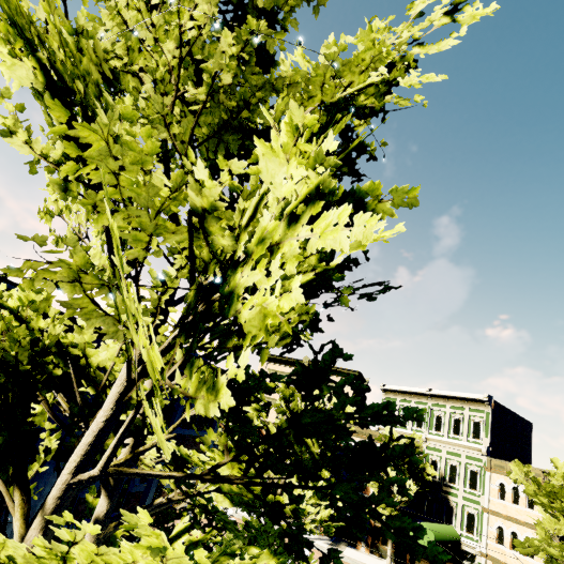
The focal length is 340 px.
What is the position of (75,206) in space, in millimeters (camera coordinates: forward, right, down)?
(8281, -4827, -1757)

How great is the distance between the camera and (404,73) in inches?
251

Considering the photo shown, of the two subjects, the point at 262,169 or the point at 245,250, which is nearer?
the point at 262,169

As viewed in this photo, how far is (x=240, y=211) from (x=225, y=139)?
5.93 ft

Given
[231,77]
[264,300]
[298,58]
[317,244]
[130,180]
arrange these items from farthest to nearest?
[298,58] → [231,77] → [130,180] → [264,300] → [317,244]

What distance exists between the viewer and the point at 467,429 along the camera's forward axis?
2734 cm

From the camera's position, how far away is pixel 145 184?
2993 millimetres

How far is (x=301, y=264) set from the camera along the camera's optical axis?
177 inches

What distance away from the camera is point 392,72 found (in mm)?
6336

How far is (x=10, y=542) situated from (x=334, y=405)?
9.03 ft

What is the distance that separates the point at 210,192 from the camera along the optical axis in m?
2.95

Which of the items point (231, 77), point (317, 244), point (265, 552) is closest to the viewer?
point (317, 244)

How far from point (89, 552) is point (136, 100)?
6.66 meters

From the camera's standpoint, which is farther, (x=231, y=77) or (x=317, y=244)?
(x=231, y=77)

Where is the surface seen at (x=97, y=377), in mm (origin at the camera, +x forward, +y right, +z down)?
(5883, -3145, 1643)

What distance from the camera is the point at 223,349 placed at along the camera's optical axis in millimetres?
4788

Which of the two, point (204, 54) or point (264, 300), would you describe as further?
point (204, 54)

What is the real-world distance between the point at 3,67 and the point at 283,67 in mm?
4664

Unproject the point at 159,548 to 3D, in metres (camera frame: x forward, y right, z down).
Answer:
(2.36, -0.86, 1.89)

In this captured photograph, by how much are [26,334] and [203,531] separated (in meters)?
6.10

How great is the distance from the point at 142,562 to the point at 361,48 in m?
8.03

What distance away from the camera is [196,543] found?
19.9ft

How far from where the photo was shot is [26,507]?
440 centimetres
